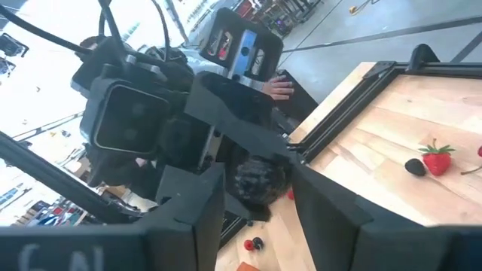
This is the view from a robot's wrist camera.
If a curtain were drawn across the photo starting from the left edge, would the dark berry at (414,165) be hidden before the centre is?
no
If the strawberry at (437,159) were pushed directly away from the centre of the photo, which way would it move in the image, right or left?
right
